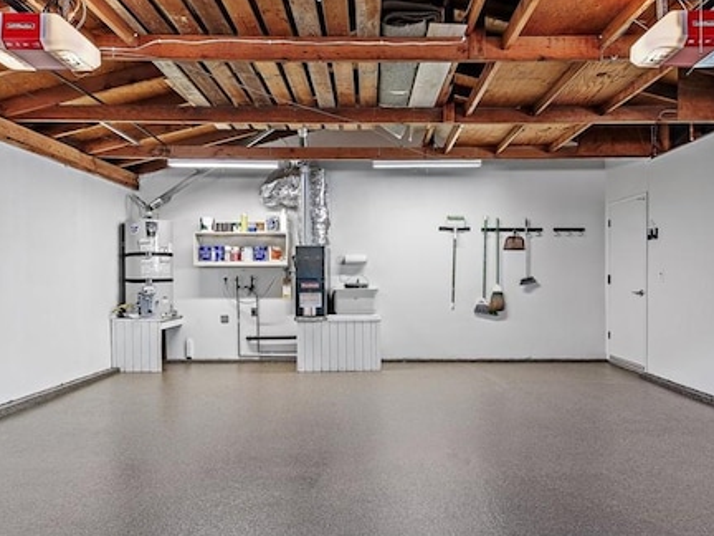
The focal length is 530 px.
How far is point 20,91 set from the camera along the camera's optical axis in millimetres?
4484

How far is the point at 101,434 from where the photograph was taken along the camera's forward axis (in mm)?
4195

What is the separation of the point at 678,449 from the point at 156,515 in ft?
11.2

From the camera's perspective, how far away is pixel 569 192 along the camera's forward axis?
7.16 m

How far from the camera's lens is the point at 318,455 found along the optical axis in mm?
3630

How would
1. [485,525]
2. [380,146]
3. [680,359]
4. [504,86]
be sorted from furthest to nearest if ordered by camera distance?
[380,146] → [680,359] → [504,86] → [485,525]

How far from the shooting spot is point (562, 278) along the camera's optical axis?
23.4 feet

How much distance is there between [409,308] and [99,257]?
393 cm

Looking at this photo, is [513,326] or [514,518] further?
[513,326]

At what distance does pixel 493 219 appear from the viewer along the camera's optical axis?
23.5ft

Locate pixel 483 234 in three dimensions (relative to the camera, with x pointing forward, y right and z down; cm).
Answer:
(717, 173, -46)

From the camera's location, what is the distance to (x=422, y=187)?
723 centimetres

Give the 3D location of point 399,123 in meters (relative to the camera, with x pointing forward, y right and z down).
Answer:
(4.76, 0.38, -1.30)

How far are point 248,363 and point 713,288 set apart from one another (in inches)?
215

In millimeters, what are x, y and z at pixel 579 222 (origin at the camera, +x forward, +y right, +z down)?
(7141, 3048, -624)

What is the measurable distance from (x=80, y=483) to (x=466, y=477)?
7.62 feet

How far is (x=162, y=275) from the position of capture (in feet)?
23.2

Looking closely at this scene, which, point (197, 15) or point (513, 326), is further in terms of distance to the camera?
point (513, 326)

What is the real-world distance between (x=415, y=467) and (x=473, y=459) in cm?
42

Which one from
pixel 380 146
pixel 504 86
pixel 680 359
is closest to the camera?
pixel 504 86

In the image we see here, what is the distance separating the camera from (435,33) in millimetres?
3170

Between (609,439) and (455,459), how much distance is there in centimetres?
129

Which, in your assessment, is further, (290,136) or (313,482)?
(290,136)
